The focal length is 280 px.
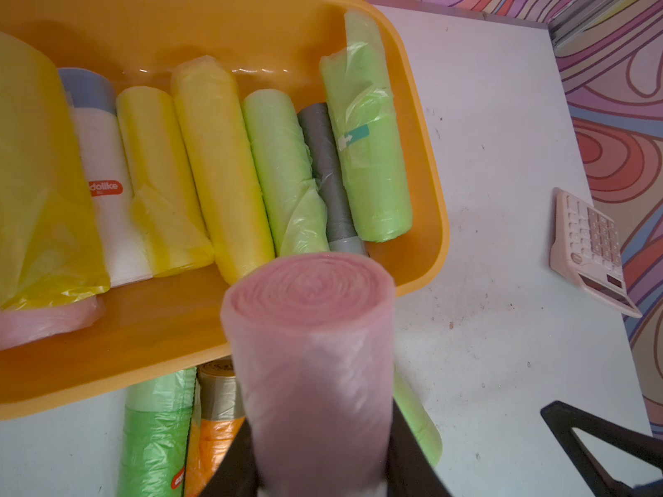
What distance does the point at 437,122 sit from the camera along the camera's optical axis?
14.11 inches

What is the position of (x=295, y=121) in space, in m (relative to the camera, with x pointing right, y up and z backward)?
(-0.031, 0.102, -0.236)

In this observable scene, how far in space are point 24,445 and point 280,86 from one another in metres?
0.342

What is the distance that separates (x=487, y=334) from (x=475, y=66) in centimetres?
33.9

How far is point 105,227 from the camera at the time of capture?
0.179 metres

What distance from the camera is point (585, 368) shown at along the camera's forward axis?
1.305ft

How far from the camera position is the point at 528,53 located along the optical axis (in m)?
0.440

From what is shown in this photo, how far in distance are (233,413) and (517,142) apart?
0.467 meters

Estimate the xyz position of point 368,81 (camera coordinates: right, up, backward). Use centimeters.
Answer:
(2.8, 12.1, -21.6)

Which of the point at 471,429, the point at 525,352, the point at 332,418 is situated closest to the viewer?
the point at 332,418

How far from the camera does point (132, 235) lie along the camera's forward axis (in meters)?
0.188

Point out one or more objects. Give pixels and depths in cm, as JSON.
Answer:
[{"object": "orange-yellow storage box", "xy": [159, 319], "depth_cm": 22.0}]

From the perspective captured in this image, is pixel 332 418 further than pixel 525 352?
No

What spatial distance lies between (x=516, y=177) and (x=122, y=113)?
1.496ft

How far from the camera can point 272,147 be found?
0.224 metres

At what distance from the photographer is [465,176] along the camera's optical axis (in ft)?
1.195

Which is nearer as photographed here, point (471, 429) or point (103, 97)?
point (103, 97)

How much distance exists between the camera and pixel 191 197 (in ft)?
0.668
